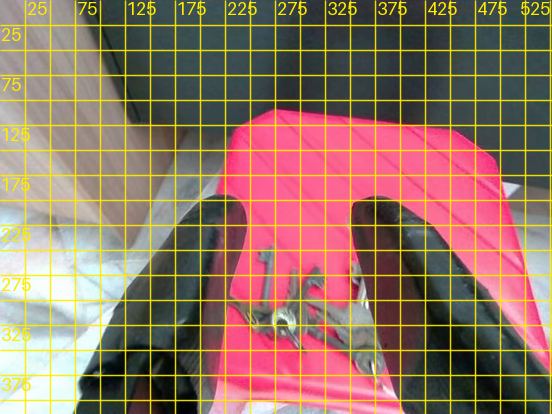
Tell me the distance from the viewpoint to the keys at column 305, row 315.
about 23.9 cm

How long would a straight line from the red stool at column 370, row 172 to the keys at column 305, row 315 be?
about 14.6 cm

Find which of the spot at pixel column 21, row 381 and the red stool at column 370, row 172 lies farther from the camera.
the spot at pixel column 21, row 381

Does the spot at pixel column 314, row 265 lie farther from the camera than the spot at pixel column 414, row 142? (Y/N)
N

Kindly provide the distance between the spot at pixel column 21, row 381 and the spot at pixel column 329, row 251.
about 66.3 cm

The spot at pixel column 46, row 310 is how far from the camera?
about 68.3 cm

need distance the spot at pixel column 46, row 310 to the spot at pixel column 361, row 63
about 72.5 cm

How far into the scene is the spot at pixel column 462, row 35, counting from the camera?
about 39.6 cm

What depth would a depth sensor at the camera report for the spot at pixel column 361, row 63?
about 45.2 cm

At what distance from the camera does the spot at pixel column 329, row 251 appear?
about 27.2 cm

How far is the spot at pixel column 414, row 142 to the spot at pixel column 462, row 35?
about 16.6 cm

